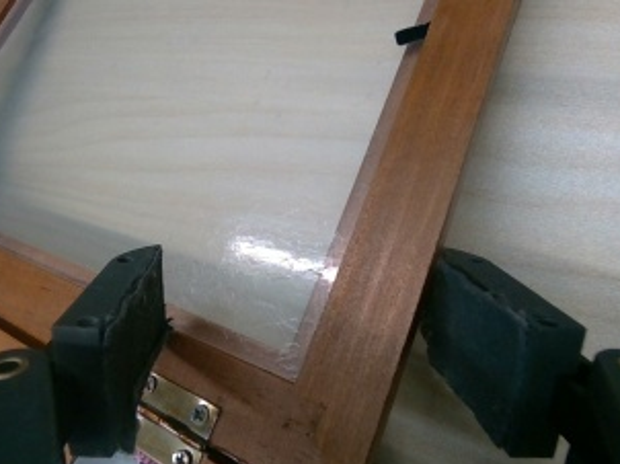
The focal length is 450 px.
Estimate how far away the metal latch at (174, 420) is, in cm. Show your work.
Actual span: about 1.5 cm
Edge pixels: (155, 459), (188, 393)
Span in pixels = sqrt((188 - 155)^2 + (459 - 393)^2) = 74 px
Distance from the camera = focal length * actual span / span in pixels = 450 * 1.5 / 74 = 9.1 cm
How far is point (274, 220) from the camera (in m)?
0.155
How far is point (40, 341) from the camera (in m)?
0.105
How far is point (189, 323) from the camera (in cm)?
9.2
